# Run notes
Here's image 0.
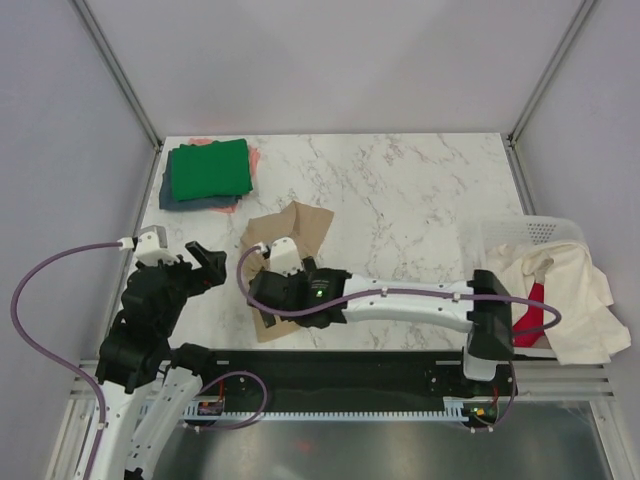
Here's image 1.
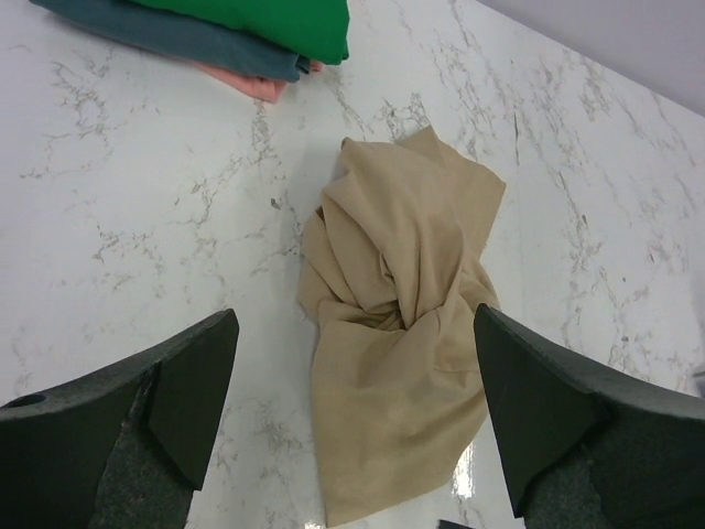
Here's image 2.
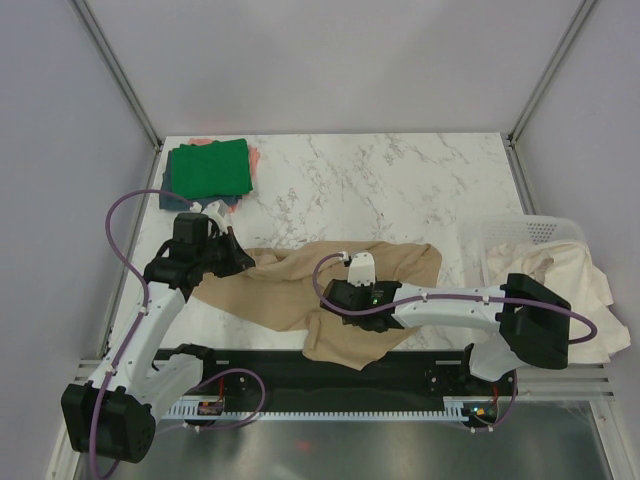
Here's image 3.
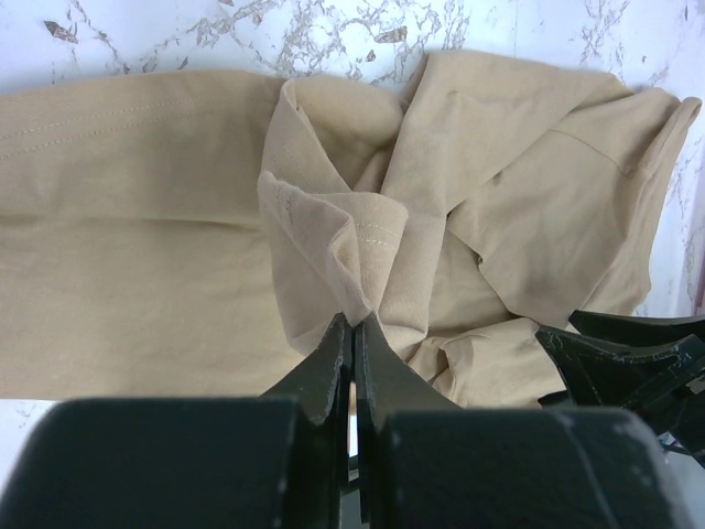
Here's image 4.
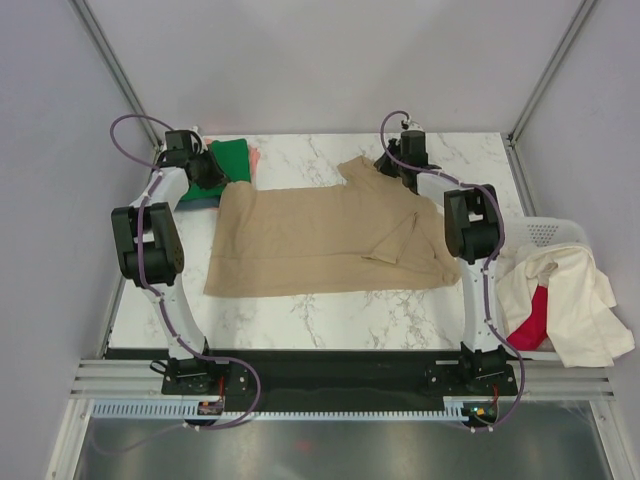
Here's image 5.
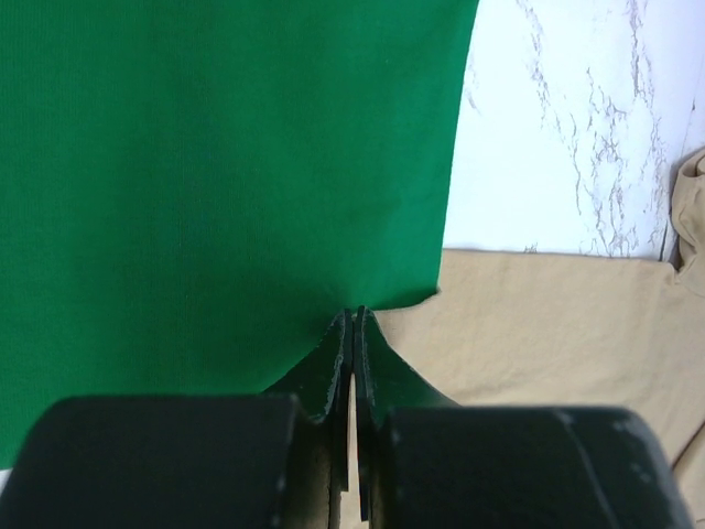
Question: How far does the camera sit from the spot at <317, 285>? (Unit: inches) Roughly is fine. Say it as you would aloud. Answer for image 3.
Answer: Seven inches.

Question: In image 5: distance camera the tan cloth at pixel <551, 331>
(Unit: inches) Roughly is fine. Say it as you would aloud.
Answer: Twelve inches.

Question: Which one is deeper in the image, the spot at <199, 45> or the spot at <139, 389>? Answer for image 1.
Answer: The spot at <199, 45>.

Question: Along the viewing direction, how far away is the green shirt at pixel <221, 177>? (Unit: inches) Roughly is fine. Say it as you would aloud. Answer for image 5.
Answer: Five inches.

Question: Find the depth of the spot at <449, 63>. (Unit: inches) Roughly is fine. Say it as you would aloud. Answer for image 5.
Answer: Six inches.

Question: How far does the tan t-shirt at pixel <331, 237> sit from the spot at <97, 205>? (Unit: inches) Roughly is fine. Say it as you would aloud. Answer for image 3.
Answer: Five inches.

